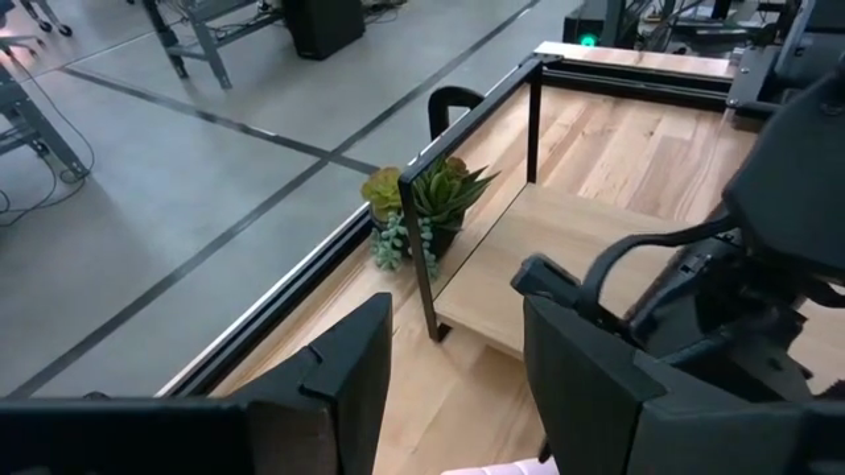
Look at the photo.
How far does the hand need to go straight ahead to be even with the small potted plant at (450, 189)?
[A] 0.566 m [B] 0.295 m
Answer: B
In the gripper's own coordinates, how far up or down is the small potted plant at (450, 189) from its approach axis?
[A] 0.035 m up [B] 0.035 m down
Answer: B
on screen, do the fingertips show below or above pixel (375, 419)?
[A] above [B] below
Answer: A
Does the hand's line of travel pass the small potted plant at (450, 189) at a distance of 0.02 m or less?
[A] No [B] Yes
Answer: A
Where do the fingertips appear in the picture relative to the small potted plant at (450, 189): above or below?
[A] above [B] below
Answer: B
